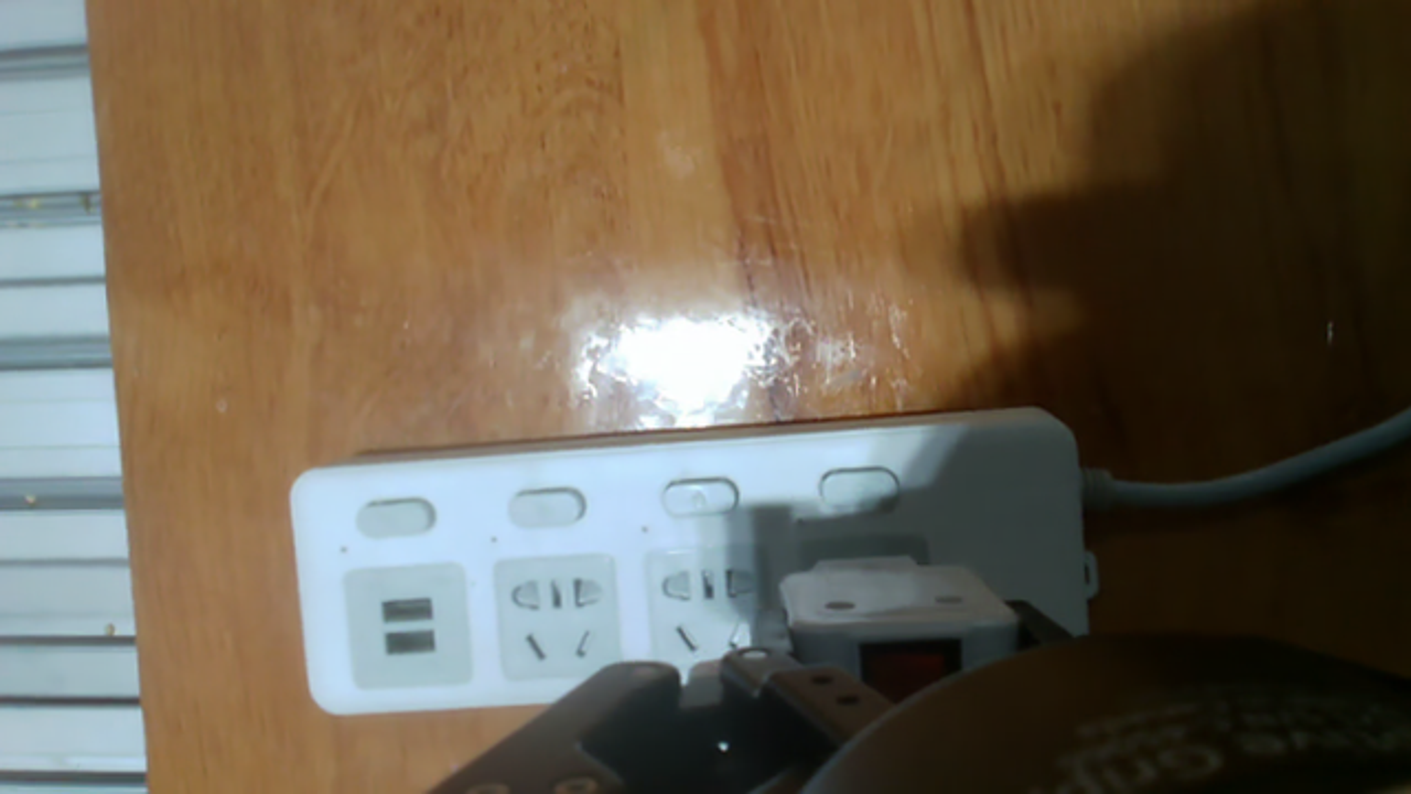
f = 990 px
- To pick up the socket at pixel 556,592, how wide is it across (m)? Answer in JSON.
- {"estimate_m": 0.033}
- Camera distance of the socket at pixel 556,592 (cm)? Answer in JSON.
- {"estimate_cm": 27.1}
